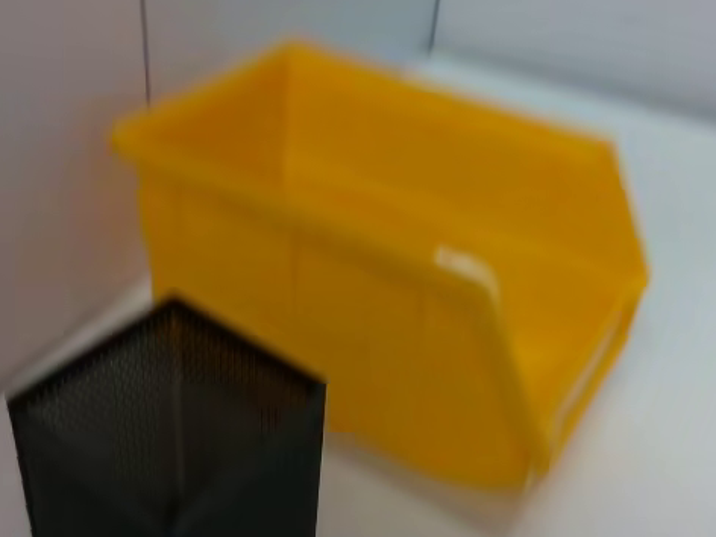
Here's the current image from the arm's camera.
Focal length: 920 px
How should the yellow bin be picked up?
Grip it firmly by a top rim and keep it level while lifting.
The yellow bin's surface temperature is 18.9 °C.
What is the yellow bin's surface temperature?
18.9 °C
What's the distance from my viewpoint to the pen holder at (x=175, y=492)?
roughly 0.262 meters
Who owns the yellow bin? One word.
Unknown
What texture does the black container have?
It has a fine mesh of tiny holes.
